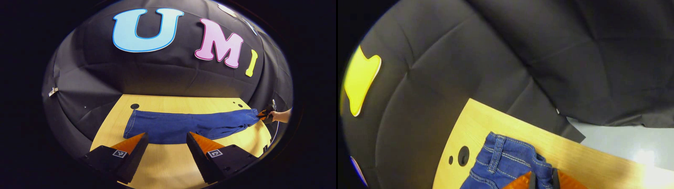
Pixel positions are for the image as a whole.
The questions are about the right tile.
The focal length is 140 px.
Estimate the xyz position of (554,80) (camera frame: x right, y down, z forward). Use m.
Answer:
(0.177, -0.064, 0.480)

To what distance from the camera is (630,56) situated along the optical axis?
22.4cm

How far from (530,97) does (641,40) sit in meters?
0.458

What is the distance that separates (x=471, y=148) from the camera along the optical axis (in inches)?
9.85

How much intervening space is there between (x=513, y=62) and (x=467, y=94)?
8.23 inches

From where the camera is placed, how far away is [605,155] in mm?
91

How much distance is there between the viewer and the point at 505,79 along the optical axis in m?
0.467

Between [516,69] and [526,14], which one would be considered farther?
[516,69]

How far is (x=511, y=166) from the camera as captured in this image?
0.465ft

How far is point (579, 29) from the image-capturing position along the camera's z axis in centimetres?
28.1

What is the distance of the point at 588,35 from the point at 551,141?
0.320 m

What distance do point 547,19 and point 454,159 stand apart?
466mm

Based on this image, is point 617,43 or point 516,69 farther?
point 516,69

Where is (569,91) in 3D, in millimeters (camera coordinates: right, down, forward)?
(241, -17, 478)

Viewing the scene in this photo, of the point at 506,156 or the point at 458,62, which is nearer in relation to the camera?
the point at 506,156

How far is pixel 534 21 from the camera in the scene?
0.327 metres

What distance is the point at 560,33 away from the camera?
324 mm
